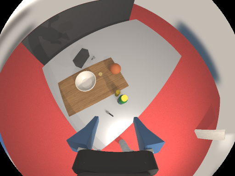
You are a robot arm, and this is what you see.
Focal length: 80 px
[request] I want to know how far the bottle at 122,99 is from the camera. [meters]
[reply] ~0.358 m
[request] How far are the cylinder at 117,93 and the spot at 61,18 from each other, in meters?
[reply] ~0.697 m
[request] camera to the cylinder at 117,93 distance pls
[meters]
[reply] ~0.395 m
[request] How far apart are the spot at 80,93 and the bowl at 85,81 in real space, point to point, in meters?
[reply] ~0.080 m
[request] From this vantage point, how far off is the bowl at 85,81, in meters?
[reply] ~0.454 m
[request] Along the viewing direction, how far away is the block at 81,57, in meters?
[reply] ~0.425 m
